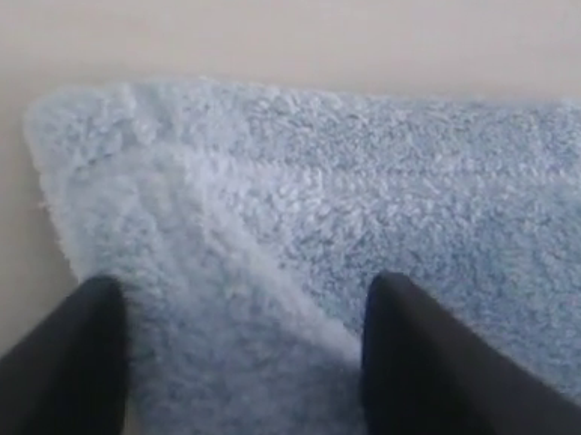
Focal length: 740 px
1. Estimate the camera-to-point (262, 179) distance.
about 14.2 centimeters
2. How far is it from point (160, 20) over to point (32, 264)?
about 5.3 centimeters
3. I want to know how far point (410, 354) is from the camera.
about 10.2 centimeters
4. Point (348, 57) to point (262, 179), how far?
about 4.0 centimeters
